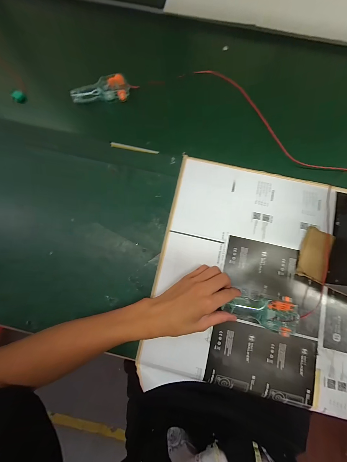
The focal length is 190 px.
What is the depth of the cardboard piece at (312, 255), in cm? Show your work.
Edge pixels: (319, 229), (309, 279)
True size ≈ 9.4 cm
Size in the image = √((319 - 309)² + (279 - 229)²) = 51 px
Distance from the camera = focal length × true size / size in the image = 190 × 9.4 / 51 = 35.0 cm
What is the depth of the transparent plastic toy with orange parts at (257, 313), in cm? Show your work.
Edge pixels: (224, 304), (295, 331)
True size ≈ 12.9 cm
Size in the image = √((295 - 224)² + (331 - 304)²) = 76 px
Distance from the camera = focal length × true size / size in the image = 190 × 12.9 / 76 = 32.2 cm
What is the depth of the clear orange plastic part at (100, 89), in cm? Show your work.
Edge pixels: (70, 90), (130, 87)
True size ≈ 13.5 cm
Size in the image = √((130 - 70)² + (90 - 87)²) = 60 px
Distance from the camera = focal length × true size / size in the image = 190 × 13.5 / 60 = 42.8 cm
